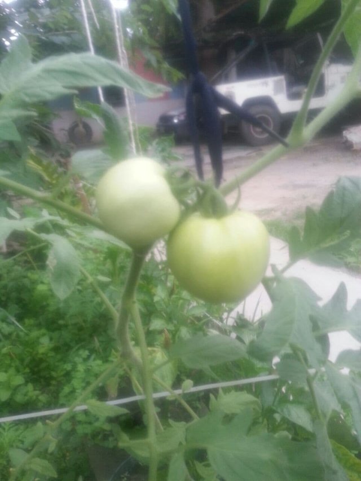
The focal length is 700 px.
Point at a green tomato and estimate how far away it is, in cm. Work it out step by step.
Location: (219, 256)
Endpoints: (168, 261), (268, 250)
Span in pixels = √((268 − 168)² + (261 − 250)²) = 101 px
True span ≈ 5.7 cm
Depth = focal length × true span ÷ span in pixels = 700 × 5.7 ÷ 101 = 39.5 cm
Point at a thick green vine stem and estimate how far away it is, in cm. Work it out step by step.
Location: (143, 347)
Endpoints: (133, 251), (155, 479)
Span in pixels = √((155 − 133)² + (479 − 251)²) = 229 px
True span ≈ 17.1 cm
Depth = focal length × true span ÷ span in pixels = 700 × 17.1 ÷ 229 = 52.3 cm
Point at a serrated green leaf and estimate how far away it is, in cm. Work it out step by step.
Location: (289, 322)
Endpoints: (268, 361), (300, 279)
Span in pixels = √((300 − 268)² + (361 − 279)²) = 88 px
True span ≈ 5.4 cm
Depth = focal length × true span ÷ span in pixels = 700 × 5.4 ÷ 88 = 43.0 cm
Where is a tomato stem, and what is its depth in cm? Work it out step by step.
Location: (148, 392)
Endpoints: (134, 299), (156, 480)
Span in pixels = √((156 − 134)² + (480 − 299)²) = 182 px
True span ≈ 13.7 cm
Depth = focal length × true span ÷ span in pixels = 700 × 13.7 ÷ 182 = 52.7 cm
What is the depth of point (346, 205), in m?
0.49
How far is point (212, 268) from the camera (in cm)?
39.0
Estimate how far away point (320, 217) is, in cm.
50.4
